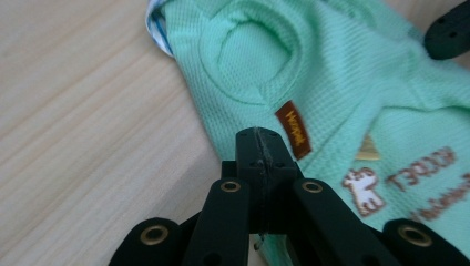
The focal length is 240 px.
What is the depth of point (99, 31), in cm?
16.3
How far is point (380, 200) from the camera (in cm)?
12.4
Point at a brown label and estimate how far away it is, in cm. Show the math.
Pixel: (294, 130)
Edge pixels: (283, 105), (305, 154)
Size in the image = √((305 - 283)² + (154 - 105)²) = 54 px
Physical size ≈ 2.8 cm
Distance = focal length · physical size / size in the image = 240 · 2.8 / 54 = 12.4 cm
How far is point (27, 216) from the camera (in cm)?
11.6
